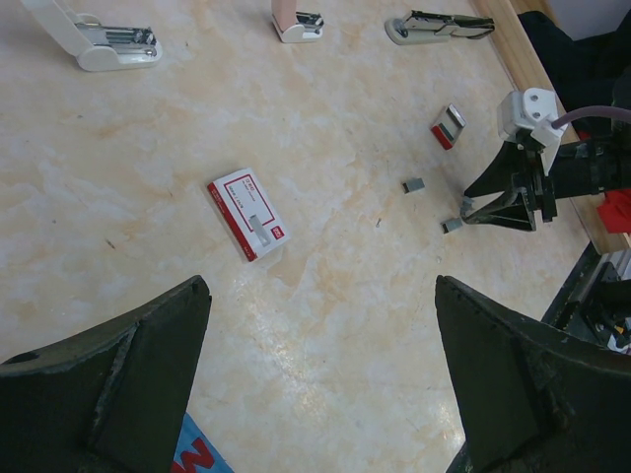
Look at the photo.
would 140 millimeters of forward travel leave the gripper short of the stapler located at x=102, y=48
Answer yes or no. Yes
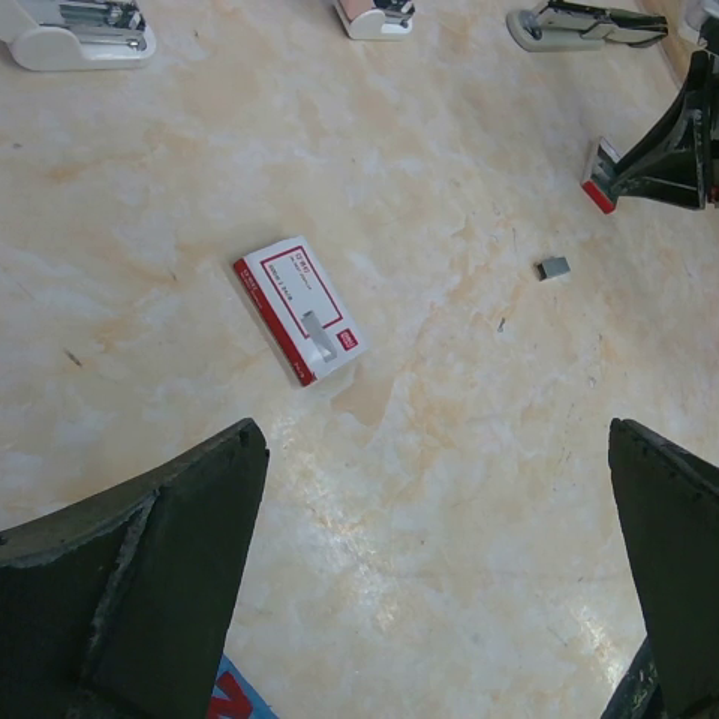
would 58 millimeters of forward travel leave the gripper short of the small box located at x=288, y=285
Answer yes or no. Yes
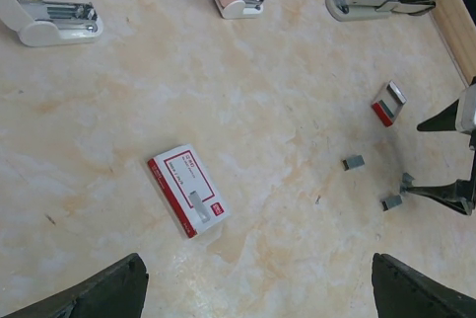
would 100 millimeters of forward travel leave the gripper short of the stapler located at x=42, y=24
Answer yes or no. Yes
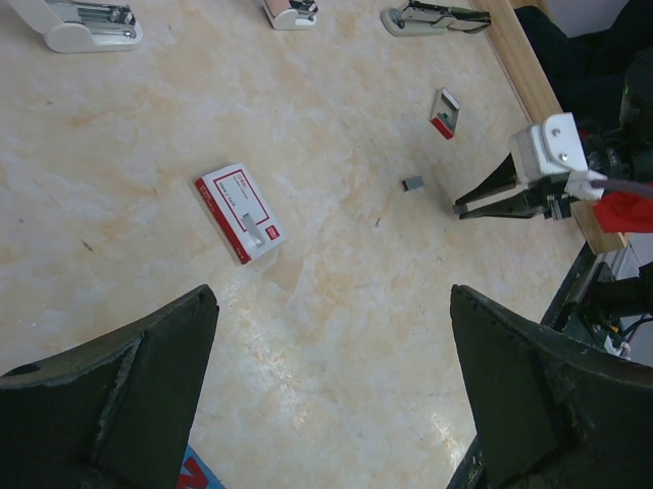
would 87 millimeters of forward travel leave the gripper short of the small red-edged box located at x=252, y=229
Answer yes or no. Yes
